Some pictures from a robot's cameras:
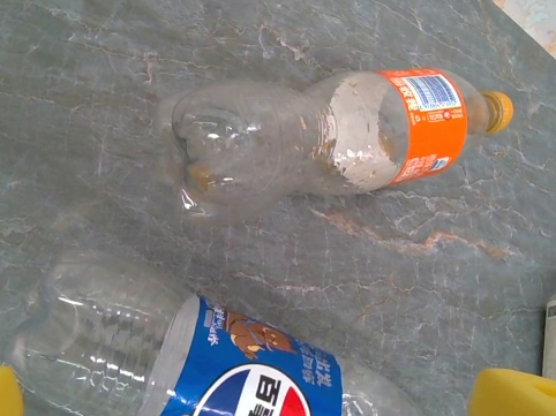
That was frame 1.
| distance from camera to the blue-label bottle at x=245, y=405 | 181 mm |
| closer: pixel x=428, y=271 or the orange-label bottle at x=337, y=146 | the orange-label bottle at x=337, y=146 |
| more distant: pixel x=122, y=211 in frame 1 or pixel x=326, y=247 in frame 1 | pixel x=326, y=247 in frame 1 |
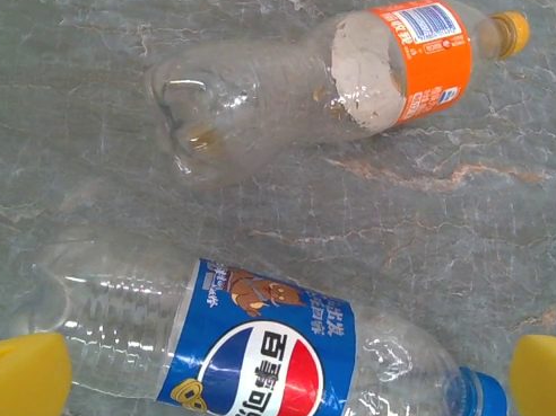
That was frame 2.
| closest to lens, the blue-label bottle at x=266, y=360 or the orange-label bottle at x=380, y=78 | the blue-label bottle |
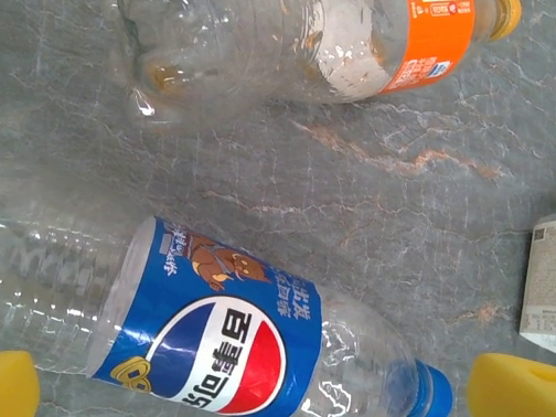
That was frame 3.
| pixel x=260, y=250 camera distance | 225 mm |
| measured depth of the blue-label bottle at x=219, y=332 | 151 mm |
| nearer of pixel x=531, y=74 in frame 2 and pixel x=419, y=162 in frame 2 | pixel x=419, y=162 in frame 2 |
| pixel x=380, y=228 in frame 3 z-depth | 267 mm |
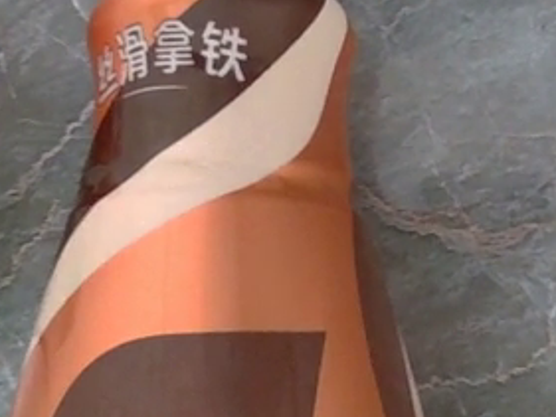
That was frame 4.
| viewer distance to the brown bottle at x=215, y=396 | 81 mm |
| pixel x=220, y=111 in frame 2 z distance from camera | 196 mm |
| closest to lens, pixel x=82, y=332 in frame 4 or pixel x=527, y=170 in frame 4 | pixel x=82, y=332 in frame 4 |
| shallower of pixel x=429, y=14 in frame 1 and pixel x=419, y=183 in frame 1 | pixel x=419, y=183 in frame 1 |
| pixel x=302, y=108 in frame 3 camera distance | 252 mm |
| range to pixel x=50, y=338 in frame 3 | 130 mm |
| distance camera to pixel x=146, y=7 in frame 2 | 271 mm |
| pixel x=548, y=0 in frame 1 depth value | 453 mm |
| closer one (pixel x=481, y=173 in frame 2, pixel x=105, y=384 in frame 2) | pixel x=105, y=384 in frame 2 |
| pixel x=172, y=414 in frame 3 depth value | 192 mm |
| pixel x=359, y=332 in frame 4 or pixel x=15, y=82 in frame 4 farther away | pixel x=15, y=82 in frame 4 |
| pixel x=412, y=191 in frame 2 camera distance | 291 mm |
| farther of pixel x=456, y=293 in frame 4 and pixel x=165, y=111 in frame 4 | pixel x=456, y=293 in frame 4 |
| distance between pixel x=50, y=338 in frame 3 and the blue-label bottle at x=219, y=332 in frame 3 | 55 mm |
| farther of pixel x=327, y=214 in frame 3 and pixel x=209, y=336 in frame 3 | pixel x=327, y=214 in frame 3 |
